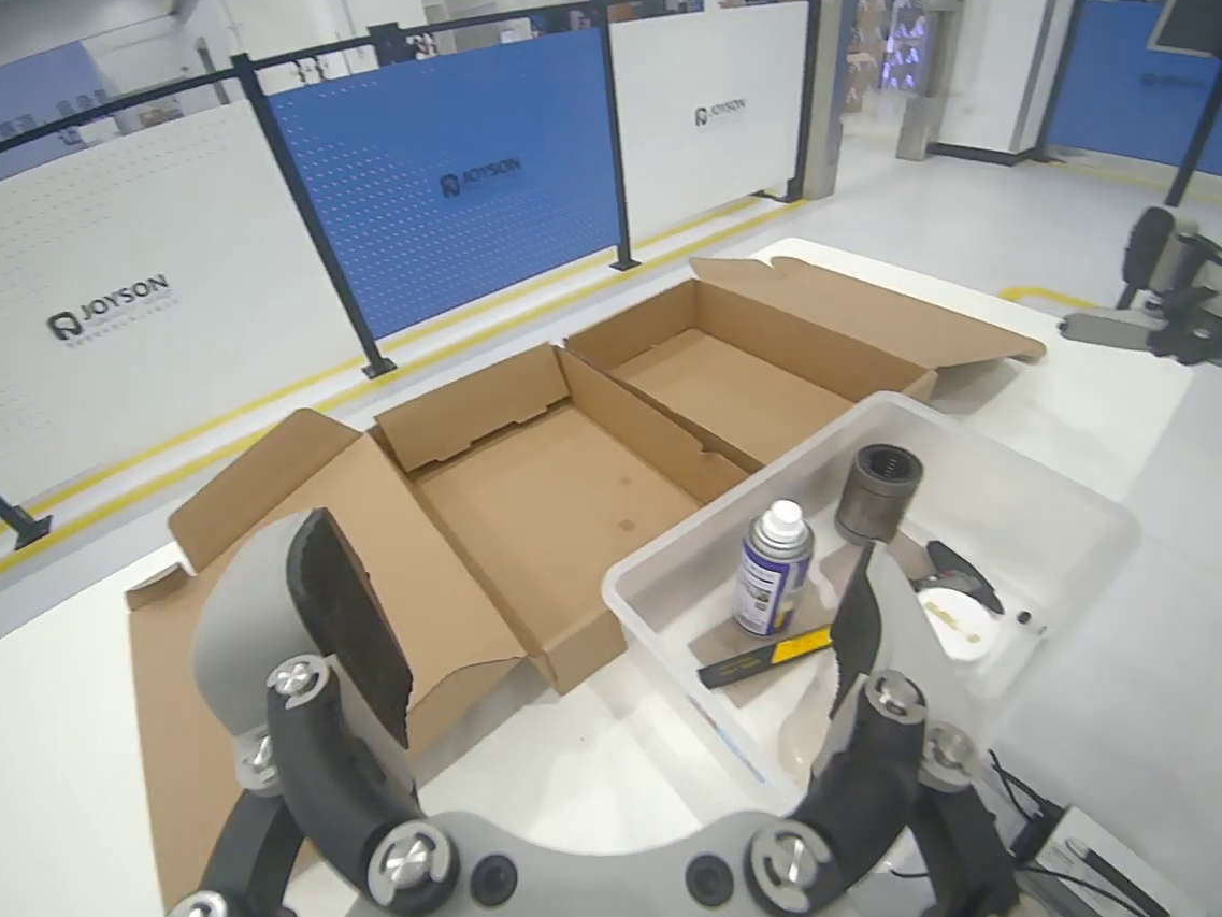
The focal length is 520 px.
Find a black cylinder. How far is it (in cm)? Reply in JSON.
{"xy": [881, 484], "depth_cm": 37.7}
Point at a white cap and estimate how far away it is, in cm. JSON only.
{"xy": [780, 524], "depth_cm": 30.7}
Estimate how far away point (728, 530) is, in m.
0.368
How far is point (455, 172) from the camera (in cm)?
212.1
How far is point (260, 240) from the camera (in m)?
1.854
